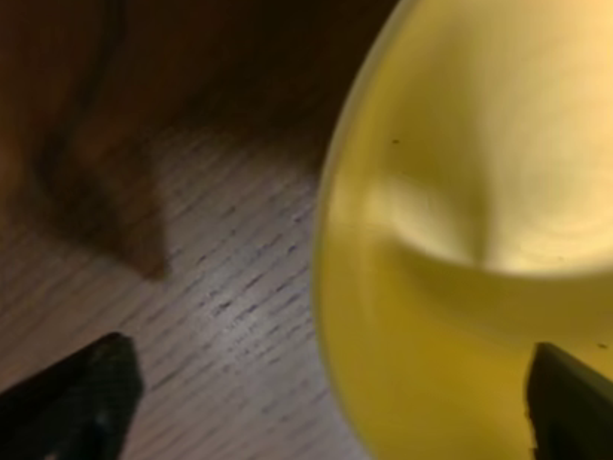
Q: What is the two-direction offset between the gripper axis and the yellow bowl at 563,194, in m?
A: The gripper should go 0.053 m to the right and 0.028 m up.
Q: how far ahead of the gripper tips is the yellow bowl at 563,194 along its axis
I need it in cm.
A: Around 2.6 cm to go.
